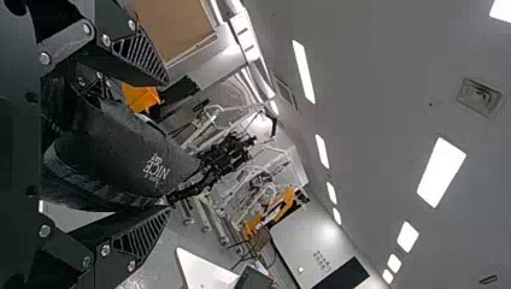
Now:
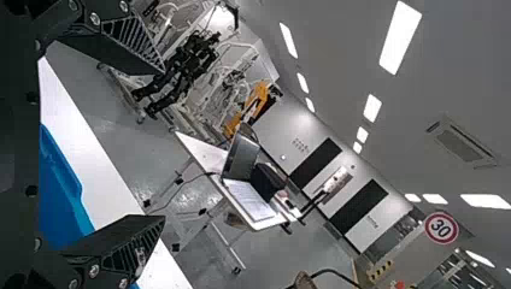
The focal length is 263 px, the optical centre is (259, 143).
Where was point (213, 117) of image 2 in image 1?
[234, 212]
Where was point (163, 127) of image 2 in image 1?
[178, 218]
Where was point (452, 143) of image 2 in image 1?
out of view
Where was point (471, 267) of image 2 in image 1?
out of view
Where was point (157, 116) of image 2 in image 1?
[176, 205]
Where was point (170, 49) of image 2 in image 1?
[206, 144]
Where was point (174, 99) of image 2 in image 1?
[197, 191]
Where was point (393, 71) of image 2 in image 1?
[433, 204]
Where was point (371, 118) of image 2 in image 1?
[406, 248]
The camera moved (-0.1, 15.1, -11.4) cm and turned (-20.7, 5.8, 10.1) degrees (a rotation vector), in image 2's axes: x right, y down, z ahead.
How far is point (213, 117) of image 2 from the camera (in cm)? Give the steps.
Same point in image 1: (234, 212)
Lens distortion: small
Without the rotation = (234, 212) rotated by (20.7, -5.8, -10.1) degrees = (212, 122)
Shift in y = 122 - 117 = 5 px, too small to triangulate
Estimated depth ≈ 580.0 cm
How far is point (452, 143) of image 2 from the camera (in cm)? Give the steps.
Same point in image 1: out of view, so can't triangulate
Estimated depth ≈ 367.3 cm
